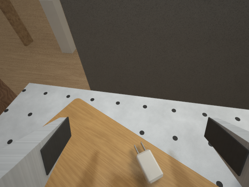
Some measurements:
| end effector to the plug axial | 6 centimetres. |
| Aim at the plug image vertical direction | Down. |
